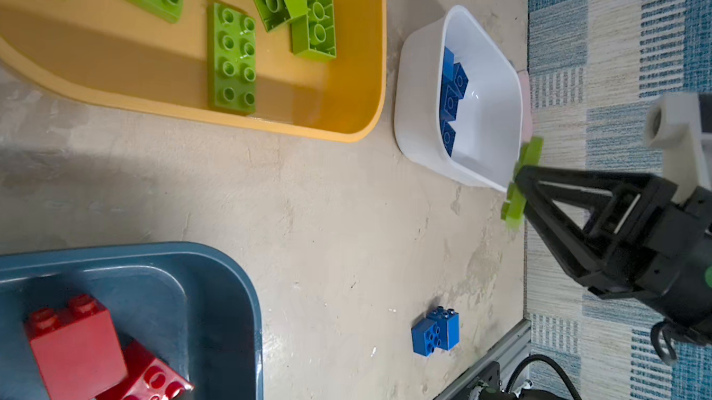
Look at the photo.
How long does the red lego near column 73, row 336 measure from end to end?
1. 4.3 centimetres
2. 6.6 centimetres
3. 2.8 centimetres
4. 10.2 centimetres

1. 4.3 centimetres

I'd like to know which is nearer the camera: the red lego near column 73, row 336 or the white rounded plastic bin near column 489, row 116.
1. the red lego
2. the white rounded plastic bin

1. the red lego

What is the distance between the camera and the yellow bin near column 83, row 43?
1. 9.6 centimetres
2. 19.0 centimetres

2. 19.0 centimetres

